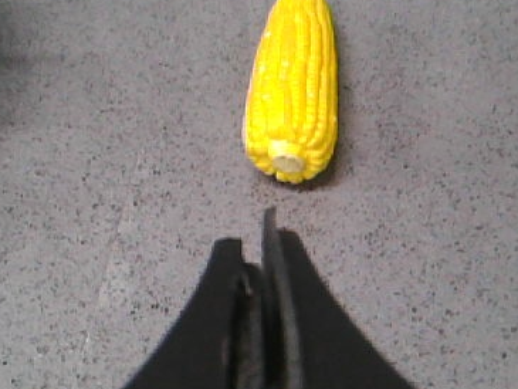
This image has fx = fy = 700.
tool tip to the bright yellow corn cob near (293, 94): 26.5 centimeters
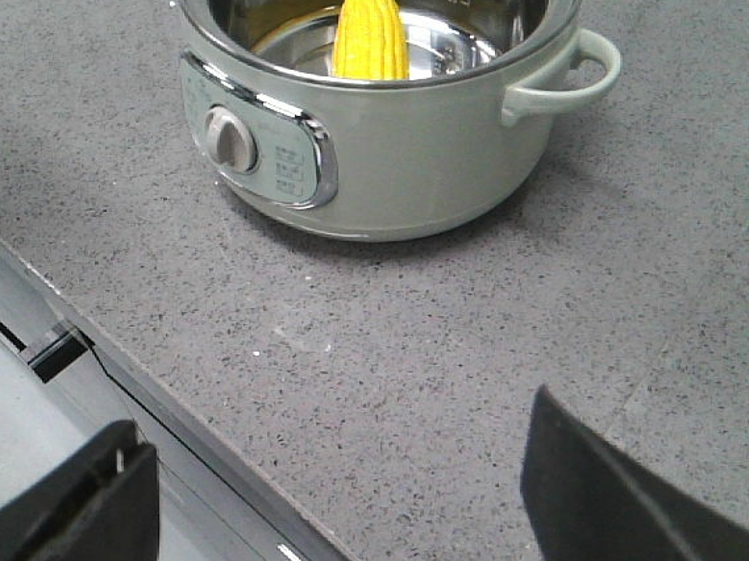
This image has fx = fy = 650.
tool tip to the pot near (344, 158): 25.4 centimeters
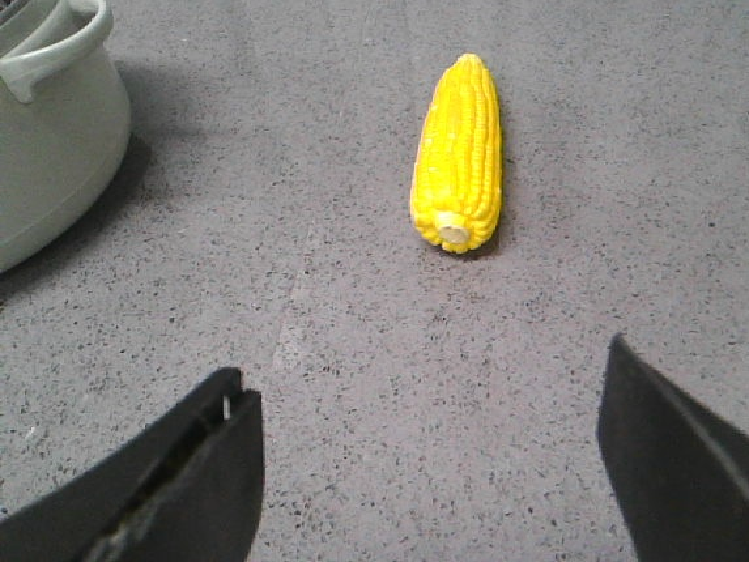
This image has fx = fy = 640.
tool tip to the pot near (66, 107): 32.2 centimeters
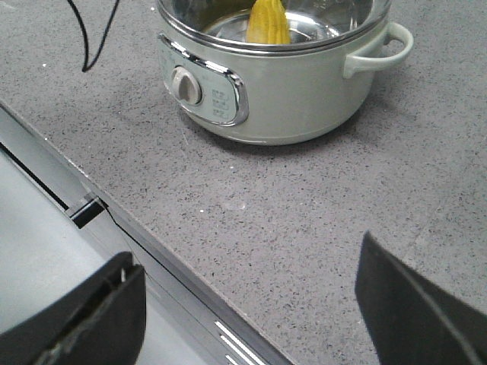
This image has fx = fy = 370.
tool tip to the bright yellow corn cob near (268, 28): 34.7 centimeters
